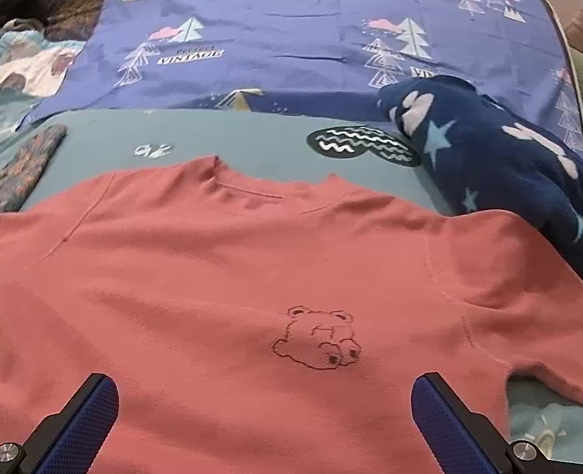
How much greater is the camera distance to the spot at pixel <7, 237> than to the spot at pixel <243, 344>? 8.1 cm.
Give me the range from the camera to the spot at pixel <70, 274>. 22.2 cm.
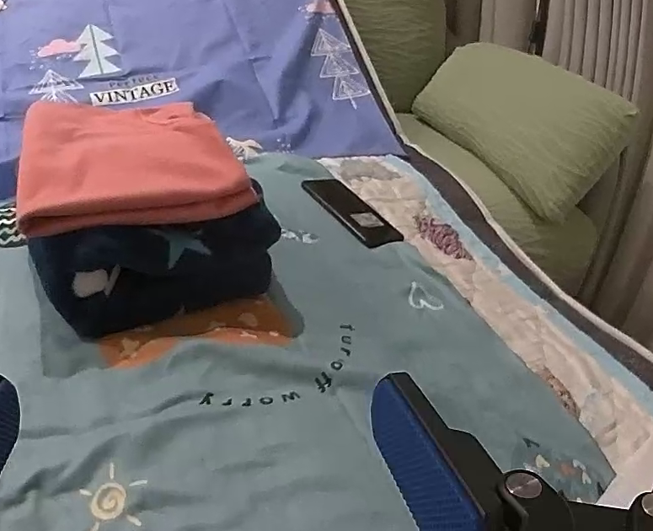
Give me the range from the camera to the spot at pixel <89, 52>. 88.7 cm.
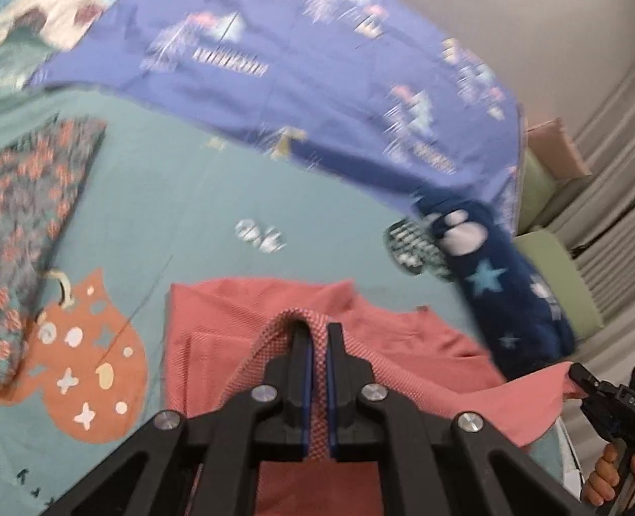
Give me the range from the camera to the spot at pixel <524, 309>. 34.5 cm.
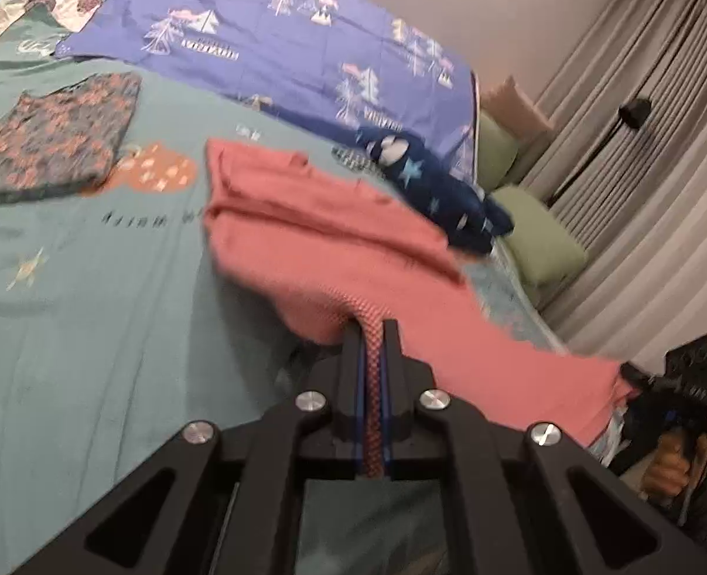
Give me the range from the camera to the spot at pixel <612, 178>. 123.3 cm.
